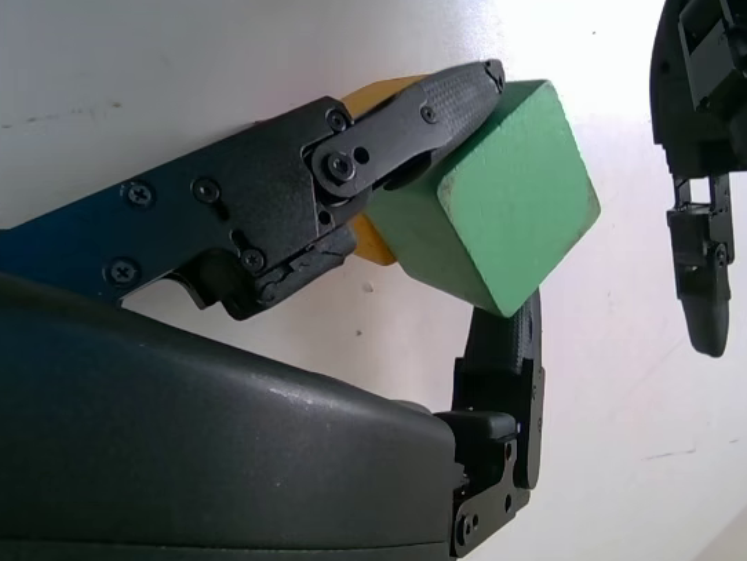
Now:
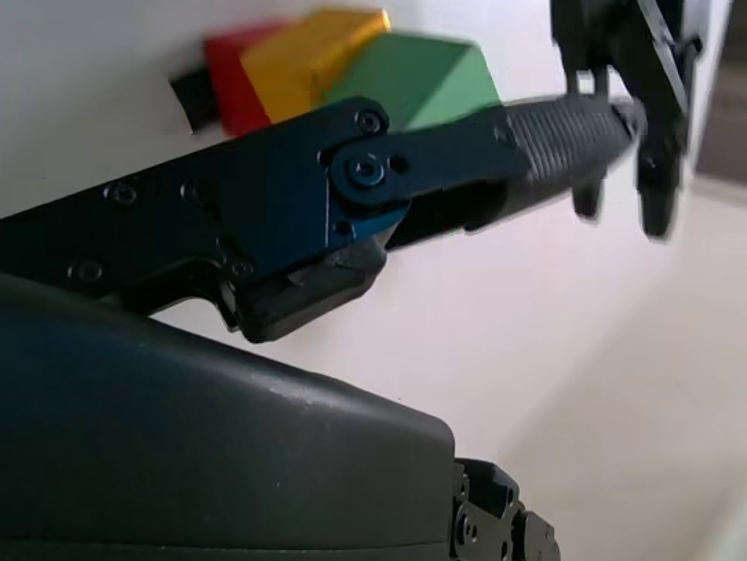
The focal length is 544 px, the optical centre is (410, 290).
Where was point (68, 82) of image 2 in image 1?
[102, 167]
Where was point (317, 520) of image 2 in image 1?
on the gripper
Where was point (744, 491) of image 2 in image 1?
out of view
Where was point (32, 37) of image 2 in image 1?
[70, 121]
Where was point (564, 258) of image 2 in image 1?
[685, 409]
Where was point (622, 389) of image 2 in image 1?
out of view
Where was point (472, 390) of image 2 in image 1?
out of view
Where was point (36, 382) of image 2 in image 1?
on the gripper
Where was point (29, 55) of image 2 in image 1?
[65, 138]
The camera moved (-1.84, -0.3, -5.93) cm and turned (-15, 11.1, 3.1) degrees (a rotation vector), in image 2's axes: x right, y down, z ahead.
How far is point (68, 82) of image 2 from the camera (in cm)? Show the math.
Match in image 1: (102, 167)
Lens distortion: small
Corrected for the turn = (102, 167) rotated by (15, -11.1, -3.1) degrees = (-116, -5)
Disparity in x = -116 - 68 = -184 px
Pixels from centre = -116 - 410 = -526 px
Depth = (focal length * move right - pixels from centre * move ahead) / disparity = (544 * (-1.84) - (-526) * (-5.93)) / (-184) = (-1000.96 - 3119.18) / (-184) = -4120.14 / (-184) = 22.4 cm
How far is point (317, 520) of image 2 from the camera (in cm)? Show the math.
Match in image 1: it moves with the camera, so can't triangulate
Estimated depth ≈ 7.1 cm
